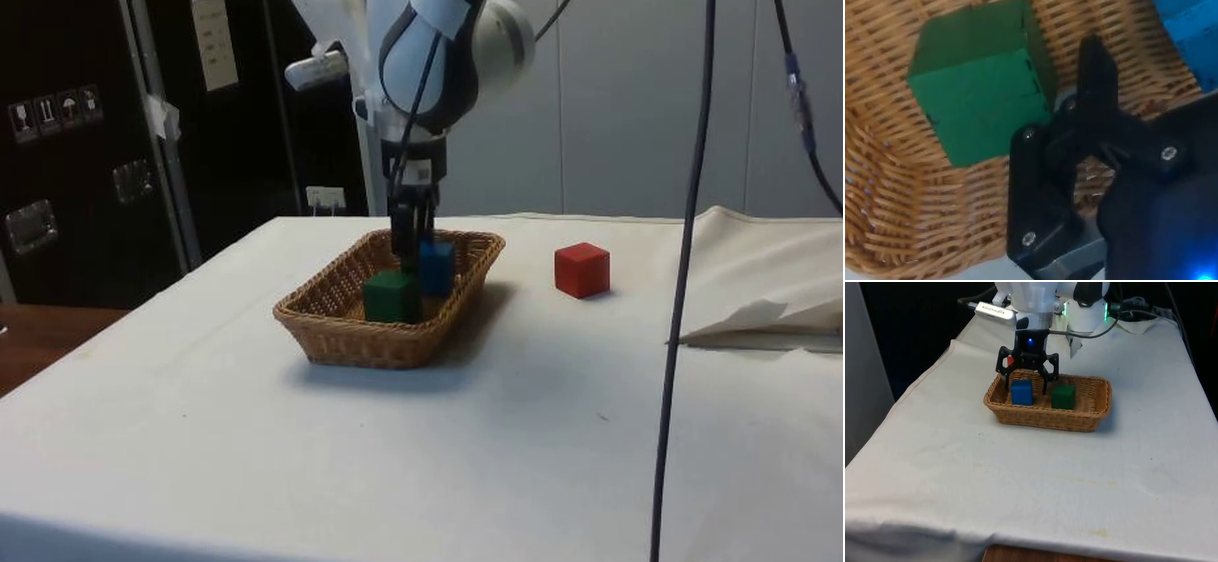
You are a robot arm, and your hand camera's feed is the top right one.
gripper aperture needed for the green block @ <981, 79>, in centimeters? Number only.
6.4
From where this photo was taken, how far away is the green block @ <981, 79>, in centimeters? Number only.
24.4
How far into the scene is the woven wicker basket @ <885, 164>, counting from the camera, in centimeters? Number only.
32.2
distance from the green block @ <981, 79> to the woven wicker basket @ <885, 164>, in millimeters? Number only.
112
